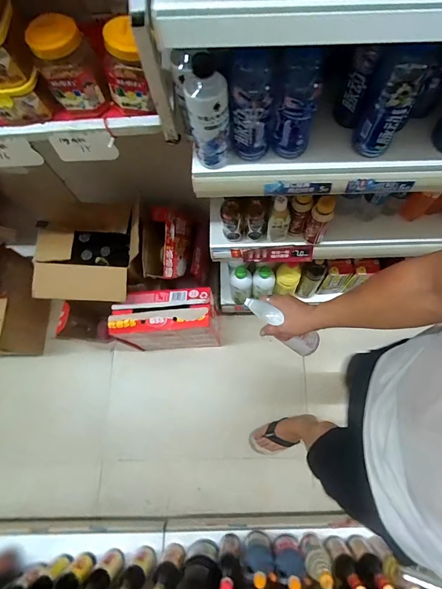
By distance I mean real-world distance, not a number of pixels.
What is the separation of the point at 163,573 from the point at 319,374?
79.6 centimetres

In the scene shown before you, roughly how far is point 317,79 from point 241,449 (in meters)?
1.223

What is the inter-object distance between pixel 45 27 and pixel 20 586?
1.342 m

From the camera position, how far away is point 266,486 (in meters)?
1.217

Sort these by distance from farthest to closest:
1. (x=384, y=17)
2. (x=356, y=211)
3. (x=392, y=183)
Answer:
(x=356, y=211) > (x=392, y=183) > (x=384, y=17)

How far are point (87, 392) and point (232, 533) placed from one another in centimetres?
75.3

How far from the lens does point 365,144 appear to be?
562mm

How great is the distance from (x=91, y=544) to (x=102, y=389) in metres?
0.502

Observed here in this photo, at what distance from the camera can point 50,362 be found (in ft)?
4.608

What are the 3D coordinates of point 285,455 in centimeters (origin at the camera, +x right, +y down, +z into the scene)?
(25.0, 61.7, 124.5)

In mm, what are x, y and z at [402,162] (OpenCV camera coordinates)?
(342, -248, 575)

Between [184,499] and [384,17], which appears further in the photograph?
[184,499]

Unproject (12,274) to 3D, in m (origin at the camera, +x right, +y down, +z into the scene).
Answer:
(-0.780, -0.080, 1.258)

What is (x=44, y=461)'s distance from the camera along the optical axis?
4.271 ft

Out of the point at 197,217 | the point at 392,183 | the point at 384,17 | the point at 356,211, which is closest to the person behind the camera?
the point at 384,17

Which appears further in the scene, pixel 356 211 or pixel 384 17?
pixel 356 211

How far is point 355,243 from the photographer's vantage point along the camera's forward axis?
34.35 inches

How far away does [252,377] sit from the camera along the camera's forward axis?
131.7 centimetres

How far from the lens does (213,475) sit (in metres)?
1.239

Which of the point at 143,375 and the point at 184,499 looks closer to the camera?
the point at 184,499

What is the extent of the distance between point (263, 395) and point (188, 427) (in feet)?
1.063

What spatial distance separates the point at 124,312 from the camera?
3.268 ft

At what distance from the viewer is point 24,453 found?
1324 millimetres
